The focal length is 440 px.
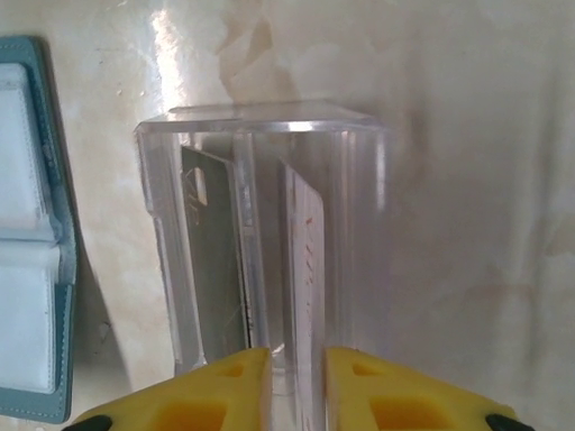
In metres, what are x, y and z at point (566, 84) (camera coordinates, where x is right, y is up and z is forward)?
(0.081, 0.038, 0.125)

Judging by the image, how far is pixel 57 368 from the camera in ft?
0.61

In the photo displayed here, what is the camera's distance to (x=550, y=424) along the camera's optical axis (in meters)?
0.16

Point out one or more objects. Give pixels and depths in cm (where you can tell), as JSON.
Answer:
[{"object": "pale card", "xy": [306, 254]}, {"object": "dark card", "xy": [212, 254], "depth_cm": 16.6}, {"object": "clear tray", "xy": [263, 130]}]

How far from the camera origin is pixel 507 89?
0.13m

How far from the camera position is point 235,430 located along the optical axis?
0.06 meters

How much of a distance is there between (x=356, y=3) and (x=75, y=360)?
196 mm

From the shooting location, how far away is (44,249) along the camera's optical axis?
0.609 ft

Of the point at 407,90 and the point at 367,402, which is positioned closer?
the point at 367,402

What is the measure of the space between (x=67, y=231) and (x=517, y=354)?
0.590 ft

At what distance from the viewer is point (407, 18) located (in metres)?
0.13

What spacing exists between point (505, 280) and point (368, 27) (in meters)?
0.09

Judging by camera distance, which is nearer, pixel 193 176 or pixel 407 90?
pixel 407 90

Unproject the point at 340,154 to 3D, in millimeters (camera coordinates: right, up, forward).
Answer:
(19, 22, 154)

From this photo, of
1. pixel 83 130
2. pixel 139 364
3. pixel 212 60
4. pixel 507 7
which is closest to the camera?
pixel 507 7

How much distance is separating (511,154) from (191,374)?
0.369 feet

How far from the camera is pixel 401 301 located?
0.16 m

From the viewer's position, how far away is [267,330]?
0.17m
